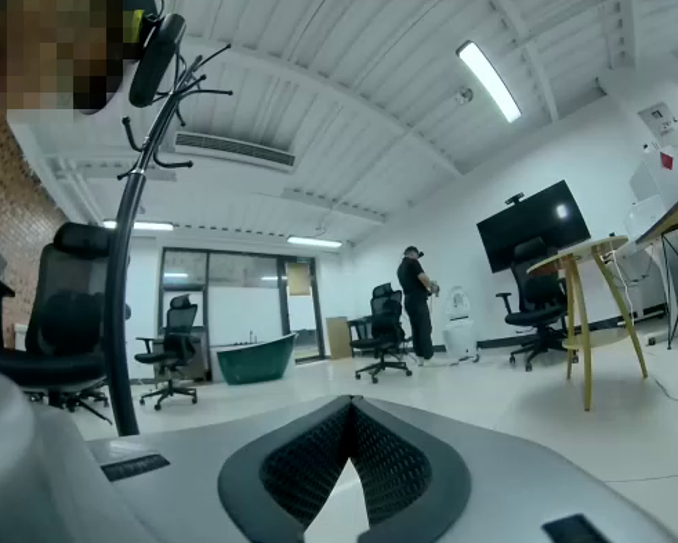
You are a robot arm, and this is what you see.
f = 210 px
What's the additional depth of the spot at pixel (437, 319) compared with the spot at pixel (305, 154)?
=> Approx. 98 centimeters.
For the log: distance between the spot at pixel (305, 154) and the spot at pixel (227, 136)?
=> Approx. 161 centimeters.
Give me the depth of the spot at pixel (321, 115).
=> Approx. 331 centimeters.
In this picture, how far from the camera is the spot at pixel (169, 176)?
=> Approx. 352 centimeters.
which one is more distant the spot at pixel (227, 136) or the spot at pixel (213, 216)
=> The spot at pixel (213, 216).
